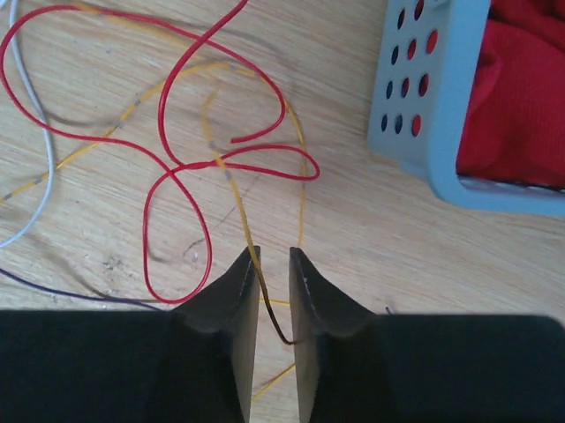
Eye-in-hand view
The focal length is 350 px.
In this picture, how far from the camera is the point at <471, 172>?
Roughly 129 millimetres.

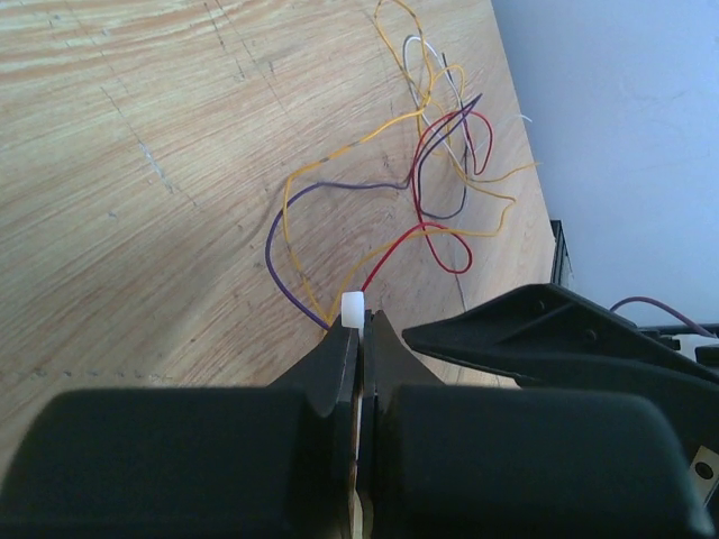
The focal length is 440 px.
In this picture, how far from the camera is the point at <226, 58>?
Roughly 180 millimetres.

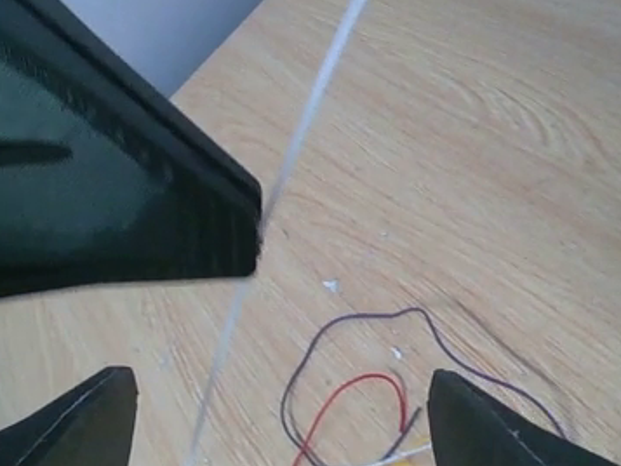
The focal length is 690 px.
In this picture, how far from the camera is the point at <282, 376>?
Roughly 395 millimetres.

